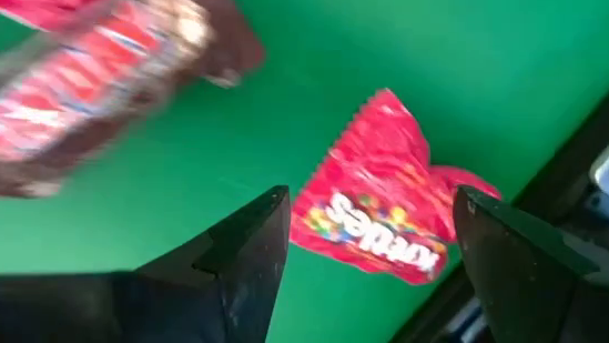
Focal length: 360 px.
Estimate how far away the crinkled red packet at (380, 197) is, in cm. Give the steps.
Physical size ≈ 6.4 cm
Opposite edges: (327, 155), (447, 250)
Size in pixels = √((447 − 327)² + (250 − 155)²) = 153 px
Distance from the camera = focal length × physical size / size in pixels = 360 × 6.4 / 153 = 15.1 cm
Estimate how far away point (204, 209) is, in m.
0.14
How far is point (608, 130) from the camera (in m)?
0.16
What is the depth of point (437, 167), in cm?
14.8
